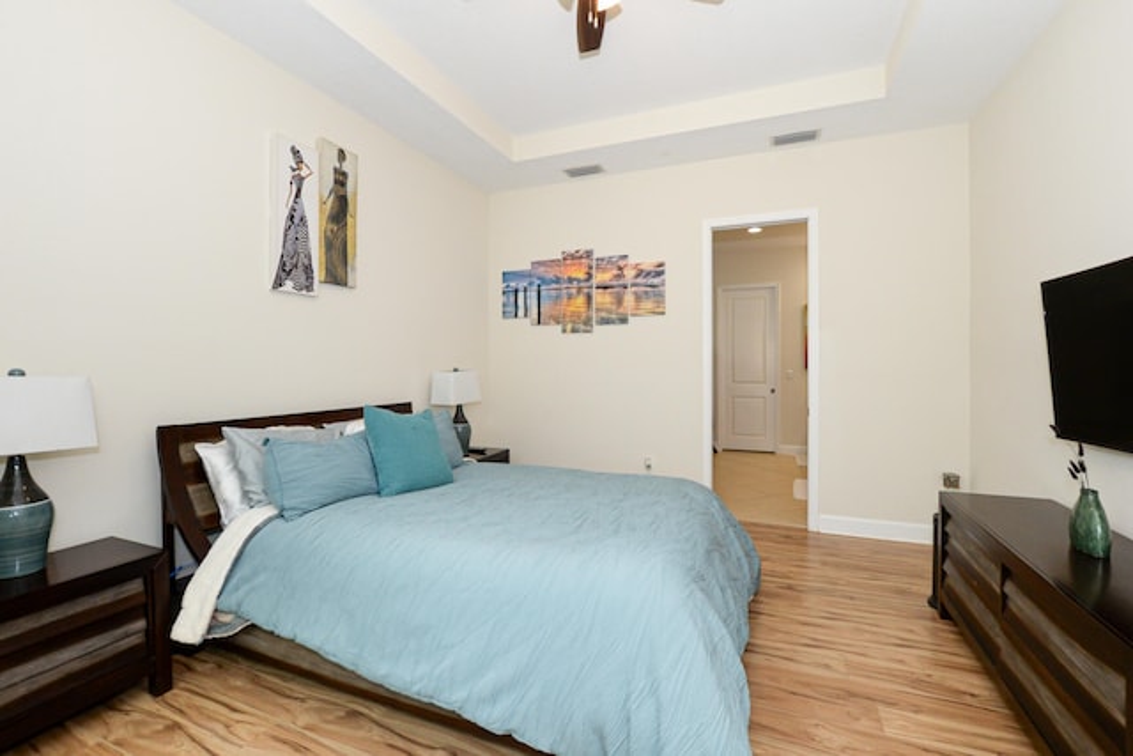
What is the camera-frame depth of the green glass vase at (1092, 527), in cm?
177.5
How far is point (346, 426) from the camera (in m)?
2.889
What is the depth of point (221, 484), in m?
2.330
